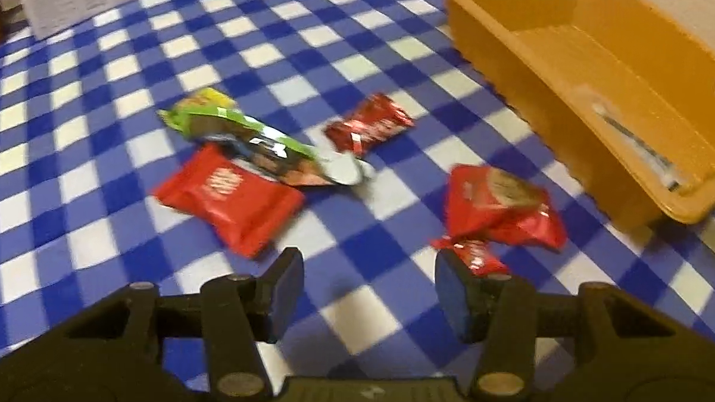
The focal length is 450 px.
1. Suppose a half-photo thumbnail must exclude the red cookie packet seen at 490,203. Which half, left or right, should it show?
left
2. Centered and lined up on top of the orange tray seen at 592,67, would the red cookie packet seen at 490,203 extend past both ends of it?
no
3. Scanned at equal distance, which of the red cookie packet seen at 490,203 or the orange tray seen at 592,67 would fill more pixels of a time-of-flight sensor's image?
the orange tray
